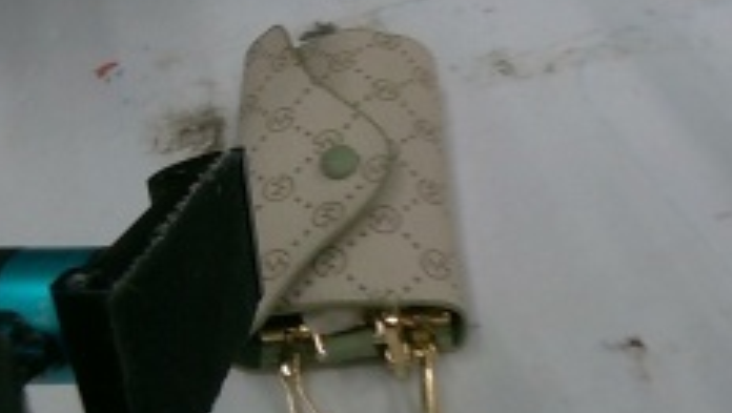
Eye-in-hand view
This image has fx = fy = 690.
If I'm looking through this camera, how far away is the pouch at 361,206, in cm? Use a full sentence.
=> The pouch at 361,206 sits 17.7 centimetres from the camera.
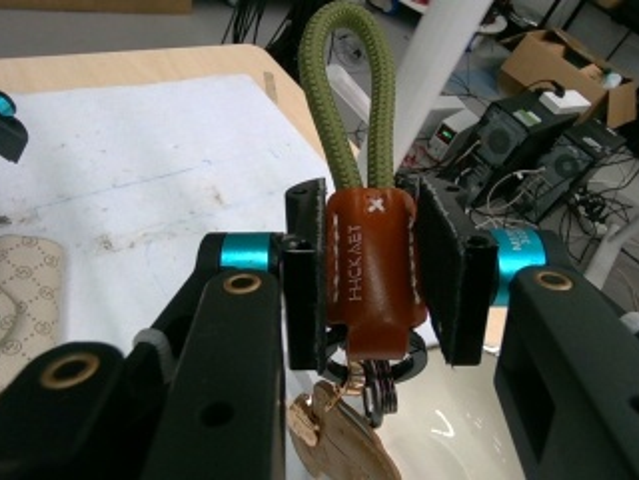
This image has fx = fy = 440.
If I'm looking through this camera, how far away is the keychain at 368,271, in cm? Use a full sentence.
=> The keychain at 368,271 sits 10.5 centimetres from the camera.
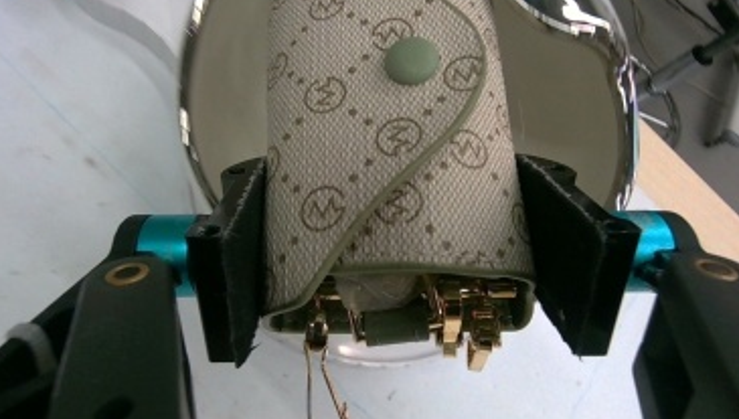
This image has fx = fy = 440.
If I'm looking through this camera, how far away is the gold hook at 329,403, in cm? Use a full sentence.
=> The gold hook at 329,403 sits 17.3 centimetres from the camera.
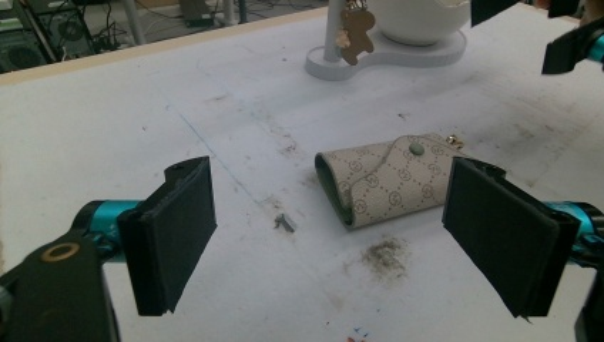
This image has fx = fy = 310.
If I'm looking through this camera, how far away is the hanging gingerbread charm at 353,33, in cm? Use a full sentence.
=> The hanging gingerbread charm at 353,33 sits 30.6 centimetres from the camera.
